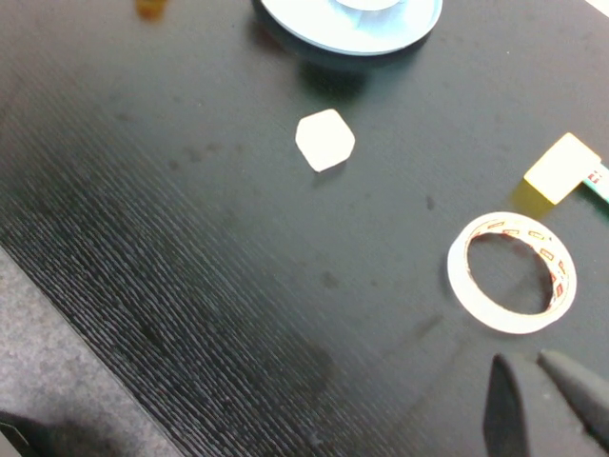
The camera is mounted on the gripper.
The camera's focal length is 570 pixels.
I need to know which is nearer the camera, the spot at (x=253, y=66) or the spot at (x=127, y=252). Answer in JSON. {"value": "spot at (x=127, y=252)"}
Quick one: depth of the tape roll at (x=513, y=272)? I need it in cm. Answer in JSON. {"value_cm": 45.0}
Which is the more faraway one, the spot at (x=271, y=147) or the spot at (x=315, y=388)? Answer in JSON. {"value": "spot at (x=271, y=147)"}
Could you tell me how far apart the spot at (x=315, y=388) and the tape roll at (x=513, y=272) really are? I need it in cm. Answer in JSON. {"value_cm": 18.5}
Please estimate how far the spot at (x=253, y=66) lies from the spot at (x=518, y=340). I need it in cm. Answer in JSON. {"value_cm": 30.9}
